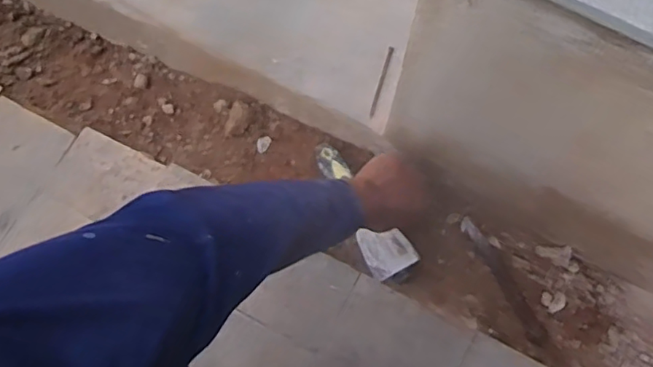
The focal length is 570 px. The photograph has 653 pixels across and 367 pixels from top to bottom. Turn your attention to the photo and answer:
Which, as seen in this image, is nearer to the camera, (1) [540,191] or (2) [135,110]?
(1) [540,191]

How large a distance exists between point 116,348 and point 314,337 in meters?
0.444

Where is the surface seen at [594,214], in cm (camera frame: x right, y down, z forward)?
(27.7, 3.2, 59.4)

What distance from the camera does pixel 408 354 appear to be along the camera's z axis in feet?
2.210

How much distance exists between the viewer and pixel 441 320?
67.8 centimetres

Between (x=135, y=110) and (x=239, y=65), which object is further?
(x=135, y=110)

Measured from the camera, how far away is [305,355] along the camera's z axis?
681 millimetres

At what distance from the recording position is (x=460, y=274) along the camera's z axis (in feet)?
2.327

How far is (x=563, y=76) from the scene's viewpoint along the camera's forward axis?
444mm

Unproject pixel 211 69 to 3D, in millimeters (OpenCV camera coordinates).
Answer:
(-157, -156, 784)

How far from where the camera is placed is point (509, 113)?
1.720ft

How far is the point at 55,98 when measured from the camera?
34.08 inches

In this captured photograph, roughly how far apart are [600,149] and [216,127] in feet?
1.672

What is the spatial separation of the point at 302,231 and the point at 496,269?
35.3 cm

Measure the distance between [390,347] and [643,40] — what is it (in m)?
0.447

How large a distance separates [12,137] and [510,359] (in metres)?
0.736

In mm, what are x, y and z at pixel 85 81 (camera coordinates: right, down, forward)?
(-367, -156, 875)

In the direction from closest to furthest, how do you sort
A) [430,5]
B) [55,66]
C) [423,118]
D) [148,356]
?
1. [148,356]
2. [430,5]
3. [423,118]
4. [55,66]

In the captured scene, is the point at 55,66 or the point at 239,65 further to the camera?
the point at 55,66

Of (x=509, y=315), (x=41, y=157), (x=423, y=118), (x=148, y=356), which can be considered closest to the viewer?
(x=148, y=356)

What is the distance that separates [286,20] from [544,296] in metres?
0.477

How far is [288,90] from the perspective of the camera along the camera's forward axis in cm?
73.1

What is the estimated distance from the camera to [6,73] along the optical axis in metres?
0.886
